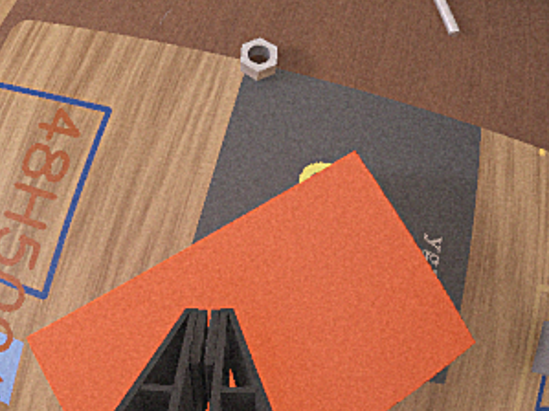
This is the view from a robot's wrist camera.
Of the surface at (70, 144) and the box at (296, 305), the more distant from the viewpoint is the surface at (70, 144).
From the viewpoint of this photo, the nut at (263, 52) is 23.9cm away.
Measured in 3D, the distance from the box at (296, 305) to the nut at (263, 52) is 14.0cm.
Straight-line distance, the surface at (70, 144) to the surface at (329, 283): 15.2cm.
